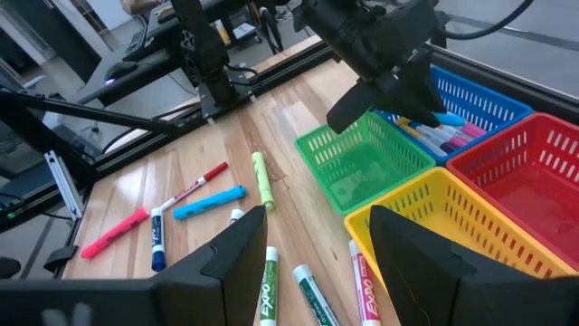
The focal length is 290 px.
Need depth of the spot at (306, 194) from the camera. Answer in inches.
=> 16.0
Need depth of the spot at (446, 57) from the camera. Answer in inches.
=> 19.4
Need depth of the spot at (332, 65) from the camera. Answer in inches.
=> 25.4
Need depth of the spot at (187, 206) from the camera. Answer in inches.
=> 17.9
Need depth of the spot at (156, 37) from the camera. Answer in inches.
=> 40.1
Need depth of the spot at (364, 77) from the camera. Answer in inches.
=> 12.8
